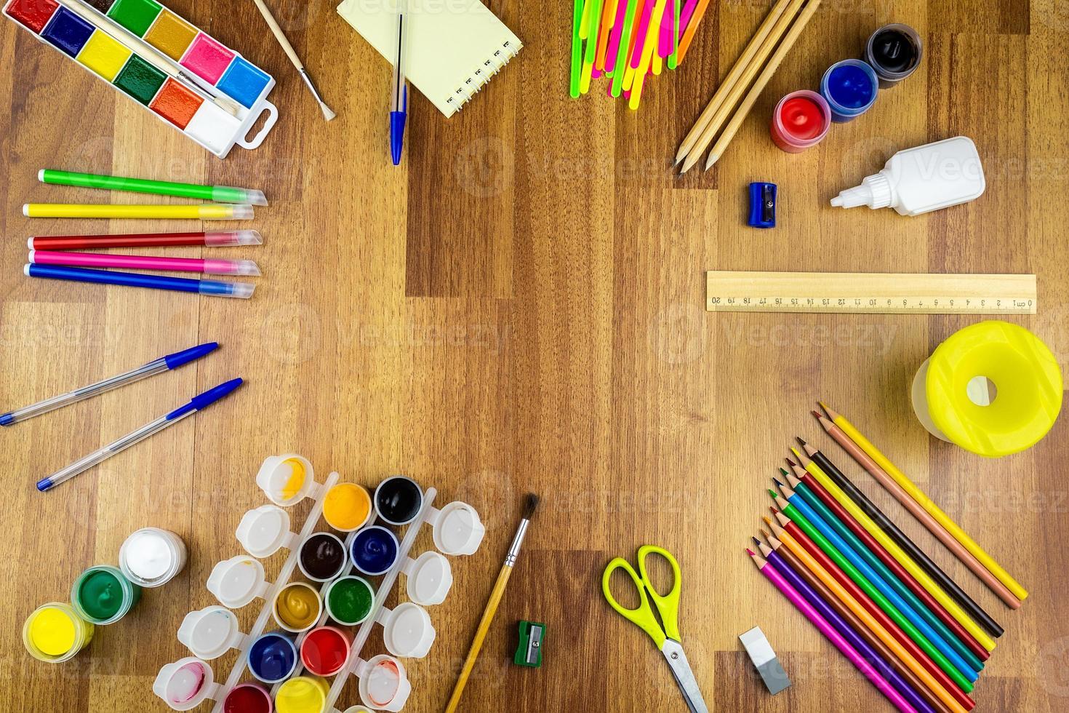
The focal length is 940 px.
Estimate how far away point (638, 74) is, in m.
0.610
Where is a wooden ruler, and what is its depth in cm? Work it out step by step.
Position in the image: (869, 293)
Endpoints: (705, 289), (1033, 296)
Span in the image = √((1033 − 705)² + (296 − 289)²) = 328 px
True span ≈ 21.0 cm
Depth = focal length × true span ÷ span in the image = 940 × 21.0 ÷ 328 = 60.2 cm
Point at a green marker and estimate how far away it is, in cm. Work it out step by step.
Position in the image: (153, 186)
Endpoints: (38, 175), (266, 199)
Span in the image = √((266 − 38)² + (199 − 175)²) = 229 px
True span ≈ 14.6 cm
Depth = focal length × true span ÷ span in the image = 940 × 14.6 ÷ 229 = 59.9 cm
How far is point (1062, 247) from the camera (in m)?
0.616
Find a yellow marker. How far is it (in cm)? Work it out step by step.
Position in the image: (138, 212)
Endpoints: (22, 209), (251, 212)
Span in the image = √((251 − 22)² + (212 − 209)²) = 229 px
True span ≈ 14.6 cm
Depth = focal length × true span ÷ span in the image = 940 × 14.6 ÷ 229 = 59.9 cm
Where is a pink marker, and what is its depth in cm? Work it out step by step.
Position in the image: (145, 263)
Endpoints: (30, 257), (259, 269)
Span in the image = √((259 − 30)² + (269 − 257)²) = 229 px
True span ≈ 14.5 cm
Depth = focal length × true span ÷ span in the image = 940 × 14.5 ÷ 229 = 59.5 cm
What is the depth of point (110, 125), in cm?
60.9
